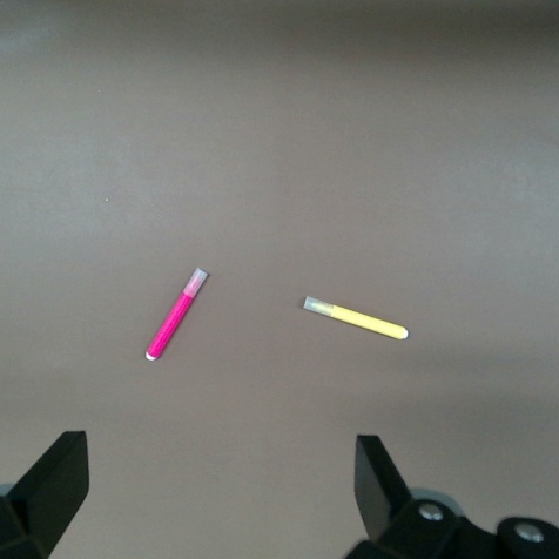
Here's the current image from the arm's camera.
[request] After giving the photo a quarter turn to the left, is the gripper below or above the yellow pen at (315, 305)?
[reply] below
[request] Would a rightward swipe starting at the magenta pen at (184, 301), as seen by the camera, head toward the yellow pen at (315, 305)?
[reply] yes
[request] In the camera image, does the magenta pen at (184, 301) fail to be on the gripper's left?
[reply] no
